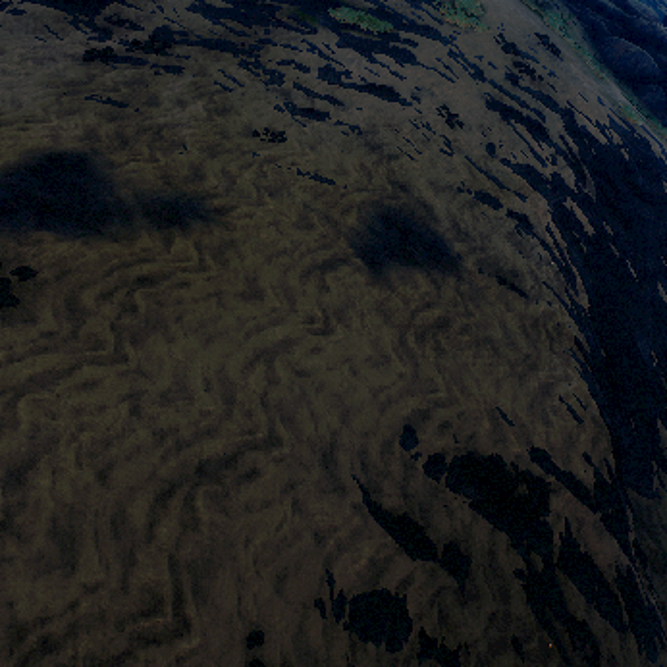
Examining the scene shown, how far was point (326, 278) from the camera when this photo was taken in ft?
22.1

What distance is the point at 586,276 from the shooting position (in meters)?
9.99

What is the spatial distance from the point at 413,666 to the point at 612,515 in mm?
2989

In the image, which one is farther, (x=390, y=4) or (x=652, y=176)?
(x=652, y=176)

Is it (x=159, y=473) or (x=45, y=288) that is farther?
(x=45, y=288)

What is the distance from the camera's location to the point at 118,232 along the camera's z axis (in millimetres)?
6237

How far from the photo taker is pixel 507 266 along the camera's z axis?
8358mm

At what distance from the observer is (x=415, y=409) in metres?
6.04

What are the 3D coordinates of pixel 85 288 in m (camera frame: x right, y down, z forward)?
(-2.17, -0.44, 5.58)

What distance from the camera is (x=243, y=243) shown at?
6682mm

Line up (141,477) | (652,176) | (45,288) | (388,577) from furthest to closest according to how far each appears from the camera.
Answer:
(652,176)
(45,288)
(388,577)
(141,477)

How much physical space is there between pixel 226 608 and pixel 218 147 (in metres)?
5.52

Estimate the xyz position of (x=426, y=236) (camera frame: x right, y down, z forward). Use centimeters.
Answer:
(123, -130, 792)

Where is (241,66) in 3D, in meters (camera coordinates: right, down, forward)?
(-1.55, -4.53, 9.90)

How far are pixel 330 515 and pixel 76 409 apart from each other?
2041mm

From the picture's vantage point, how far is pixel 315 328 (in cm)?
619

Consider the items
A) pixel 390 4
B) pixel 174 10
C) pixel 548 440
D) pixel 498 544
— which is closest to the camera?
pixel 498 544

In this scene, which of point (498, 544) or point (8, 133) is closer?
point (498, 544)

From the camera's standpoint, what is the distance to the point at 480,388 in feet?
21.6

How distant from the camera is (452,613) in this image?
5223 mm

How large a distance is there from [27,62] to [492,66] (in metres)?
8.74

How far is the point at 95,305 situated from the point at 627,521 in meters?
5.82

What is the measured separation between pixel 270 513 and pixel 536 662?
2.58 meters
